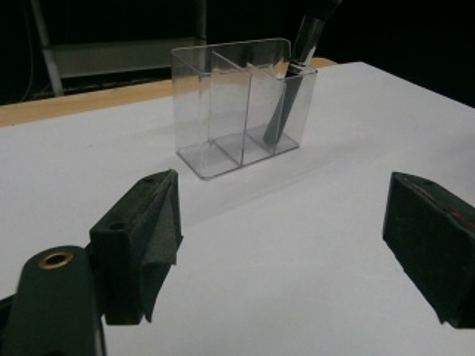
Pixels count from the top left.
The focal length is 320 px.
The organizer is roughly 0.131 m across.
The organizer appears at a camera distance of 0.265 m.
